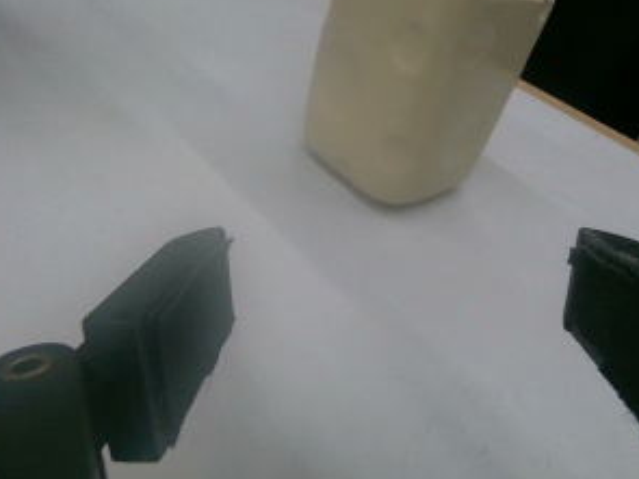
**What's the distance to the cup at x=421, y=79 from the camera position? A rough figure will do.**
roughly 19cm

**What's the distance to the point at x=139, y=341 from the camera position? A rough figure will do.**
roughly 7cm

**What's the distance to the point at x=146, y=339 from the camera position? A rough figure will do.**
roughly 7cm

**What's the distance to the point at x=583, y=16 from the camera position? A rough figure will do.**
roughly 140cm

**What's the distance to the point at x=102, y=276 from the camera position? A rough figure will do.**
roughly 18cm

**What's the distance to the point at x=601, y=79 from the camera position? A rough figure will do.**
roughly 142cm

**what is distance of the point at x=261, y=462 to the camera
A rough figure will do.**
roughly 14cm

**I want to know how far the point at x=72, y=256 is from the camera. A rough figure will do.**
roughly 18cm

